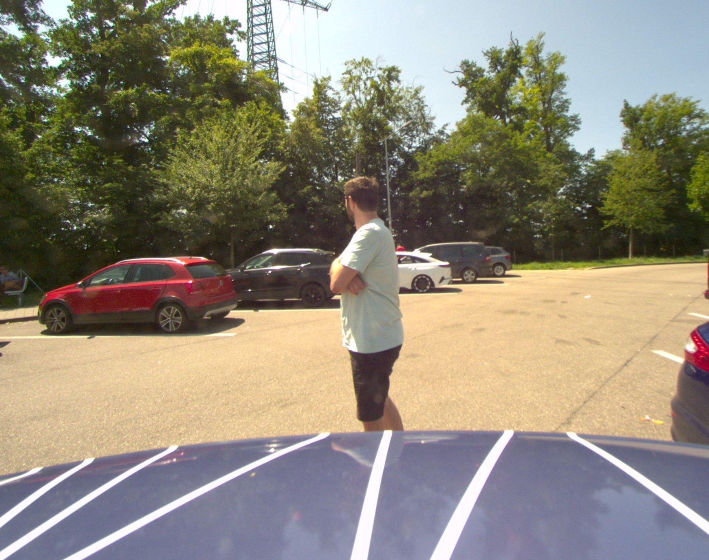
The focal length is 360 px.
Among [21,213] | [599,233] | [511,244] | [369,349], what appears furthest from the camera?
[599,233]

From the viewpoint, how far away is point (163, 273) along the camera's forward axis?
7.47 metres

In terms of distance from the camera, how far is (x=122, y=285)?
7610mm

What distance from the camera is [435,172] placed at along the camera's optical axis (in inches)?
1036

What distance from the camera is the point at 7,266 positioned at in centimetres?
1881

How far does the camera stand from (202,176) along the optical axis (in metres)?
18.0

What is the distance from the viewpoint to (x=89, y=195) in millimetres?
24644

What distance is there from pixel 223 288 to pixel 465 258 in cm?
958

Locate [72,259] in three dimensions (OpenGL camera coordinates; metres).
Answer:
(-14.29, 1.14, -19.94)

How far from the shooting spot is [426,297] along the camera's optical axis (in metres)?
11.7

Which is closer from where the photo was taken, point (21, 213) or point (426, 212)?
point (21, 213)

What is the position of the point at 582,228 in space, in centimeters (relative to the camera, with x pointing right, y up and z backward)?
(2202, 488, -3190)

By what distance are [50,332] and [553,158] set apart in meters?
32.7

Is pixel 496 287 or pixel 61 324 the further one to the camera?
pixel 496 287

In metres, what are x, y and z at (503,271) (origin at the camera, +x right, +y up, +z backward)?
(7.31, 0.41, -16.56)

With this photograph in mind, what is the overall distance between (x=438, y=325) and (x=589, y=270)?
16.4m

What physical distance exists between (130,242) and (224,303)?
16345mm

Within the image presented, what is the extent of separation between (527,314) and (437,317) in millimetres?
2118

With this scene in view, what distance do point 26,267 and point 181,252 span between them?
688cm

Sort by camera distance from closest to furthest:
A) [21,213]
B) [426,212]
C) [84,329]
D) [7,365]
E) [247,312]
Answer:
[7,365]
[84,329]
[247,312]
[21,213]
[426,212]

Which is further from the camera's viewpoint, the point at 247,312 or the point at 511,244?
the point at 511,244

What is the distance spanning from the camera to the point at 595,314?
770cm

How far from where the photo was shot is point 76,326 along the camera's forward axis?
25.3 ft
